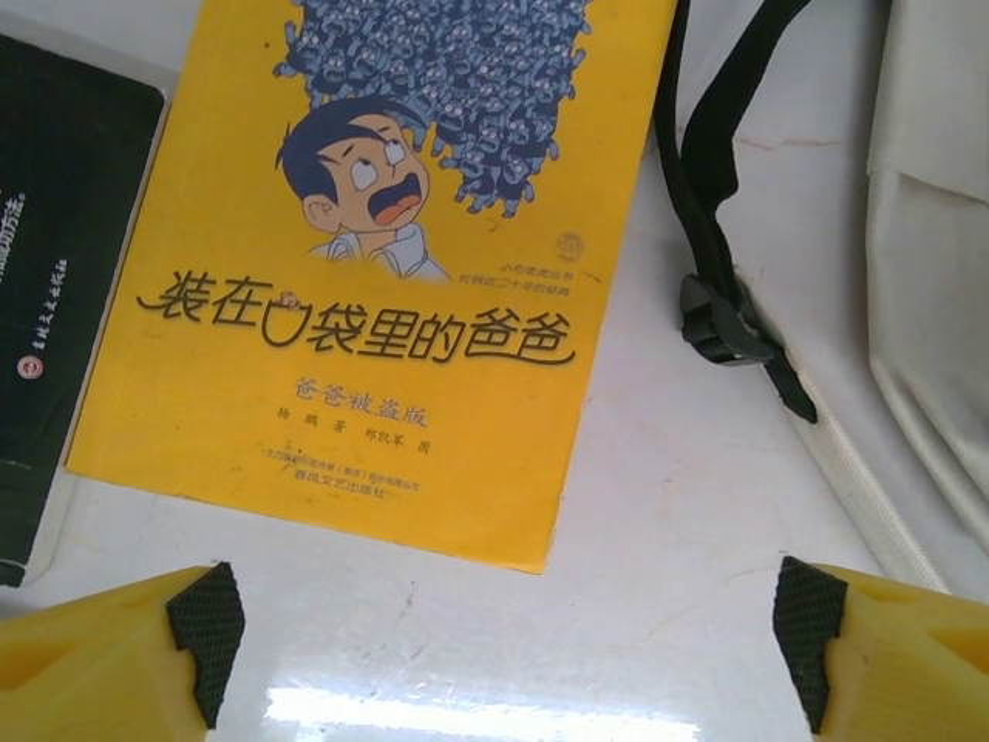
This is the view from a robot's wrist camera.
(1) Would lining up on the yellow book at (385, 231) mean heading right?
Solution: nope
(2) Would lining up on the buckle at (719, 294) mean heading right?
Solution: yep
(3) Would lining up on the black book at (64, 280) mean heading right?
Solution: nope
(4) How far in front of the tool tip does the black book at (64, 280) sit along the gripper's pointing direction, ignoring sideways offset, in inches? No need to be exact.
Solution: ~4 in
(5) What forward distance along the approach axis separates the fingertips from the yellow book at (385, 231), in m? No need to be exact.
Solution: ~0.12 m
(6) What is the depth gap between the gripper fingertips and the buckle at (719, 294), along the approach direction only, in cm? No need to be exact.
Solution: ~12 cm
